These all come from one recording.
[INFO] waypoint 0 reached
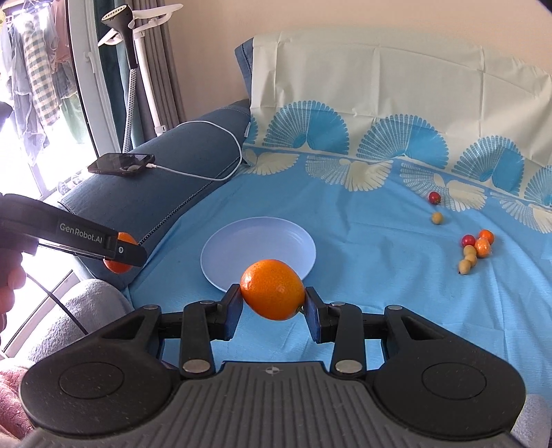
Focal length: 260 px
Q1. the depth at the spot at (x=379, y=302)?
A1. 358 mm

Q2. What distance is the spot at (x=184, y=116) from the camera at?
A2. 1128 mm

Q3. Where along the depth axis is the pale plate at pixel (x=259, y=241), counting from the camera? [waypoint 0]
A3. 486 mm

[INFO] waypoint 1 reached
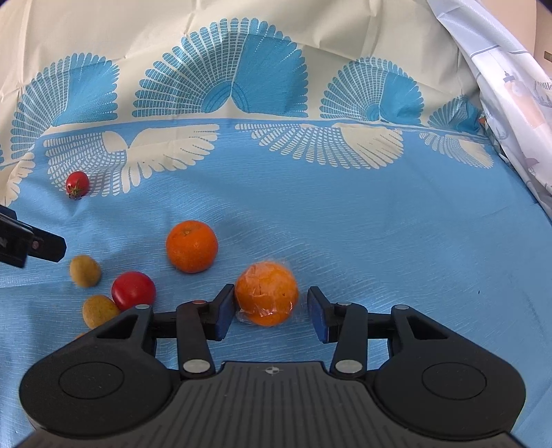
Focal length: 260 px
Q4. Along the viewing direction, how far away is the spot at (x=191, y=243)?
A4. 168 mm

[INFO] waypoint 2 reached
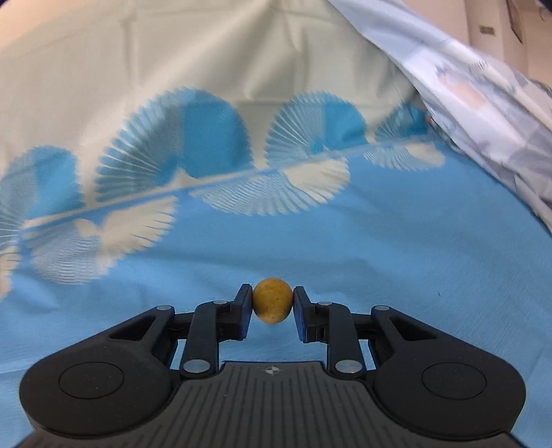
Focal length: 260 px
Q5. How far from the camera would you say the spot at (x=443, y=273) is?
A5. 217 mm

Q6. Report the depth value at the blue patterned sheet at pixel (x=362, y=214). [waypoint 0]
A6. 540 mm

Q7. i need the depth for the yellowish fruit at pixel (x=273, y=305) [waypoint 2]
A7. 122 mm

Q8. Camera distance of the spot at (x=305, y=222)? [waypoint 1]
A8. 219 mm

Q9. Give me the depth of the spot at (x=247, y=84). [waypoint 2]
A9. 396 mm

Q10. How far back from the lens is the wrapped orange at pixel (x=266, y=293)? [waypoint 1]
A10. 123 mm

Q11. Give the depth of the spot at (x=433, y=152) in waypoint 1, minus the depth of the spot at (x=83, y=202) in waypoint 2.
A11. 52 mm

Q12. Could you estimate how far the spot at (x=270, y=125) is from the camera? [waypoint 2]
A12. 454 mm

